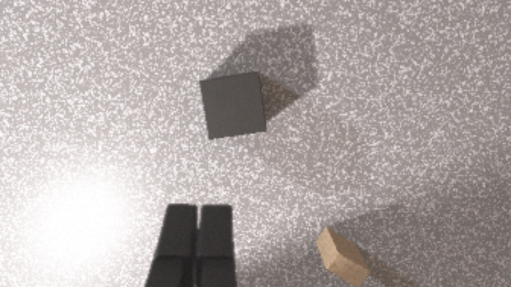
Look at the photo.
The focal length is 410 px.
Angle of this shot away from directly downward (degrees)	11
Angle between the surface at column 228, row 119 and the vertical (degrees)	90
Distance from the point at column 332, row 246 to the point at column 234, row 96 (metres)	0.168
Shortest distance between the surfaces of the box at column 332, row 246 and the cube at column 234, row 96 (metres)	0.126
